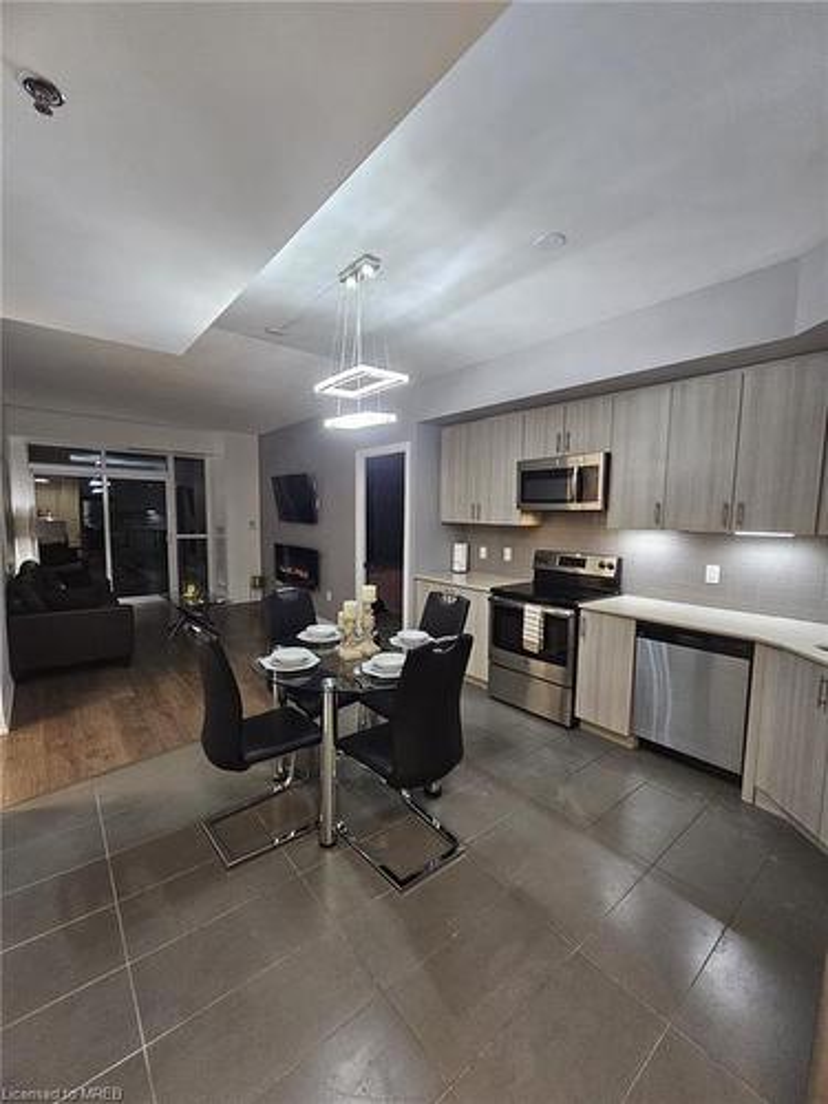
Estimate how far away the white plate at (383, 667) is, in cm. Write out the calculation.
Edge pixels: (361, 666), (403, 666)
Actual size ≈ 20.3 cm
Apparent size = 403 − 361 = 42 px
Focal length ≈ 460 px
Depth = focal length × actual size / apparent size = 460 × 20.3 / 42 = 222.3 cm
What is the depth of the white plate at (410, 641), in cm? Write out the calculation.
Edge pixels: (393, 647), (429, 637)
Actual size ≈ 22.0 cm
Apparent size = √((429 − 393)² + (647 − 637)²) = 37 px
Depth = focal length × actual size / apparent size = 460 × 22.0 / 37 = 273.5 cm
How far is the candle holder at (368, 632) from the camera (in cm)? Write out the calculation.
Edge pixels: (365, 601), (369, 656)
Actual size ≈ 30.4 cm
Apparent size = √((369 − 365)² + (656 − 601)²) = 55 px
Depth = focal length × actual size / apparent size = 460 × 30.4 / 55 = 254.3 cm
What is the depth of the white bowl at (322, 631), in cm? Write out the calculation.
Edge pixels: (298, 636), (339, 629)
Actual size ≈ 24.3 cm
Apparent size = √((339 − 298)² + (636 − 629)²) = 42 px
Depth = focal length × actual size / apparent size = 460 × 24.3 / 42 = 266.1 cm
